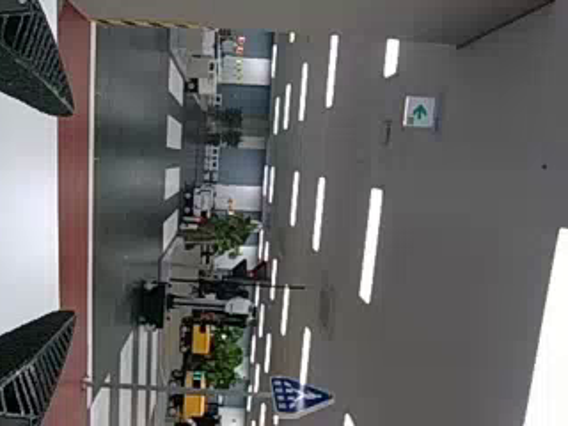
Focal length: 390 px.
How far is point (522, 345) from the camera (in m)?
2.042
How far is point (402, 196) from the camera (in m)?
3.562
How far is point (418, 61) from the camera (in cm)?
338.7
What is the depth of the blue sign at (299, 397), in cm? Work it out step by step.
True span ~ 48.2 cm
Endpoints: (272, 397), (332, 397)
Span in the image = 332 - 272 = 60 px
Depth = focal length * true span / span in the image = 390 * 48.2 / 60 = 313.3 cm
